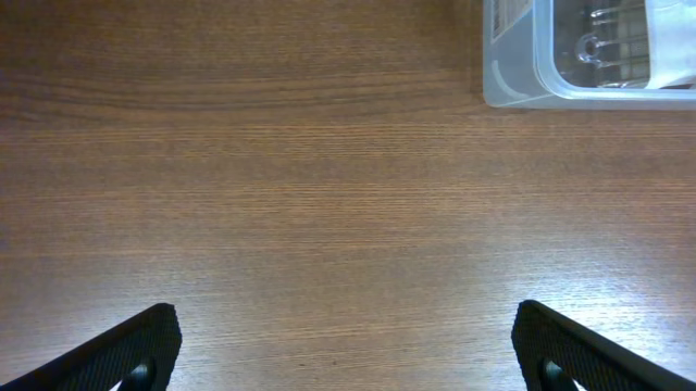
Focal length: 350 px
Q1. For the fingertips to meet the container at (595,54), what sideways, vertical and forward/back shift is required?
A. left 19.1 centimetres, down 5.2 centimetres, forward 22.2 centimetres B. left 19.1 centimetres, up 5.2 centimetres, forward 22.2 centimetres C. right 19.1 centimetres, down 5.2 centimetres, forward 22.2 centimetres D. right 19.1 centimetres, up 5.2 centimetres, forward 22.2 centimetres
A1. D. right 19.1 centimetres, up 5.2 centimetres, forward 22.2 centimetres

